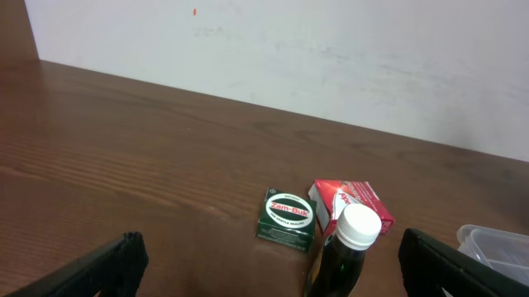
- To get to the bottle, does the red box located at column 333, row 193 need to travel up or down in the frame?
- Down
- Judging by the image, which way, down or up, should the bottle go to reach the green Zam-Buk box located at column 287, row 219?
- Up
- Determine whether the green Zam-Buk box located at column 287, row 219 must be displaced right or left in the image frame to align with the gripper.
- Left
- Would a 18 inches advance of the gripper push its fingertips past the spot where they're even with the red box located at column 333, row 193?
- Yes
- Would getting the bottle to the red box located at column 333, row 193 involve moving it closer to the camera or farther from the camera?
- Farther
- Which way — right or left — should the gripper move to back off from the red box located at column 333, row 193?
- Left
